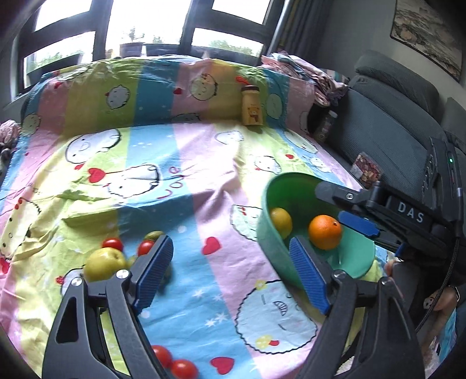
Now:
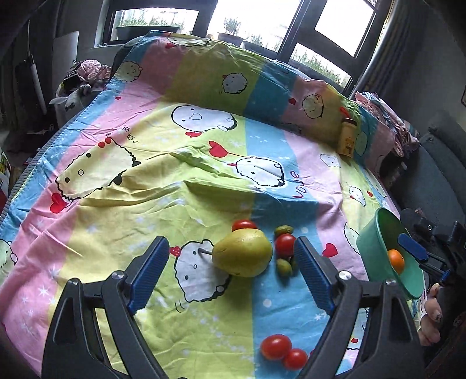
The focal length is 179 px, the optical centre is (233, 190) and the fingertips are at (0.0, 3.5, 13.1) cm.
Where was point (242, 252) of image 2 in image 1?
[91, 272]
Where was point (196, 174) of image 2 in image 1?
[73, 208]
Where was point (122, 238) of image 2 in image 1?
[40, 278]
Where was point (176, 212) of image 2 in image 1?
[57, 248]
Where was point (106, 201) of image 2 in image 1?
[25, 253]
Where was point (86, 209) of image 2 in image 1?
[17, 263]
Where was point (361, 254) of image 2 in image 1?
[258, 239]
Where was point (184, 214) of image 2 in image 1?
[63, 248]
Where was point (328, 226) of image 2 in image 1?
[211, 216]
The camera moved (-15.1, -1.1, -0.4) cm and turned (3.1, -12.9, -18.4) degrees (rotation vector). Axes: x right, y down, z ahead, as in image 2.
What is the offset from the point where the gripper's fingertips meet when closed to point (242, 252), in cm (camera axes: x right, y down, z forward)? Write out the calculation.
In image 1: (91, 272)
Lens distortion: too large to triangulate
Estimated depth ≈ 16.6 cm
Right of the camera ≈ 0.9 cm
Down from the camera ≈ 5.9 cm
From the fingertips = (right, down, depth) − fingertips = (0.9, 5.9, 16.6) − (0.0, 3.5, 13.1) = (0.9, 2.4, 3.5) cm
Between the fingers? no
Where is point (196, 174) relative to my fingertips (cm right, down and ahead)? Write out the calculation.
In image 1: (73, 208)
Lens distortion: too large to triangulate
Estimated depth ≈ 26.3 cm
Right of the camera ≈ -5.6 cm
Down from the camera ≈ -2.5 cm
From the fingertips = (right, down, depth) − fingertips = (-5.6, -2.5, 26.3) − (0.0, 3.5, 13.1) = (-5.6, -6.0, 13.2) cm
Between the fingers? no
